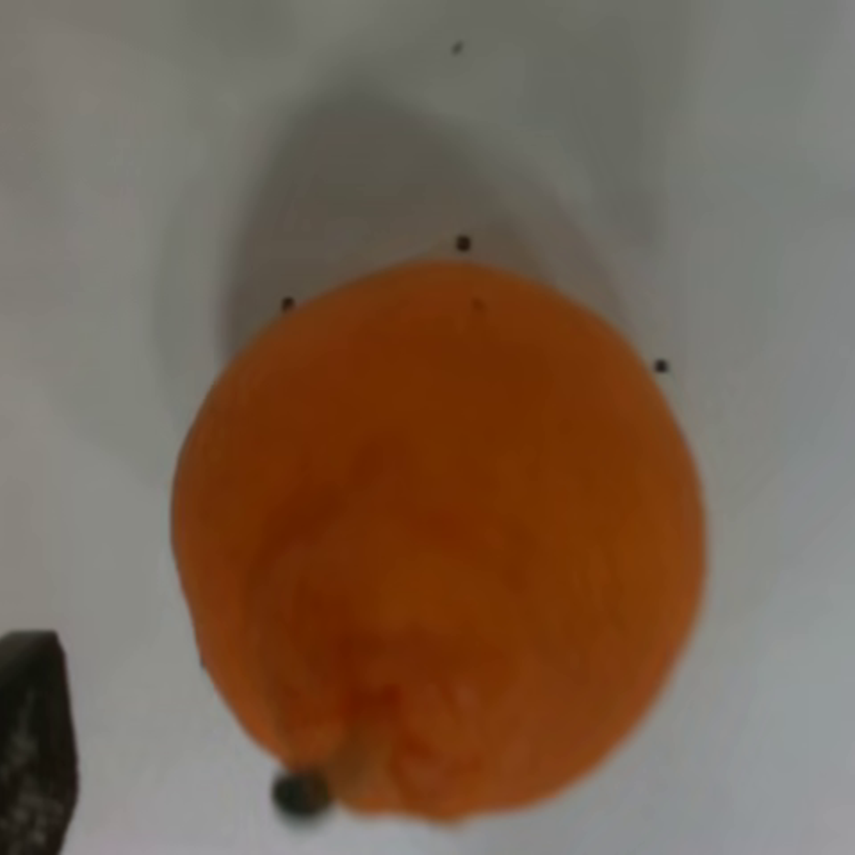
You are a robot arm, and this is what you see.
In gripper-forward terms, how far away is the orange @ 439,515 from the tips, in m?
0.022 metres.

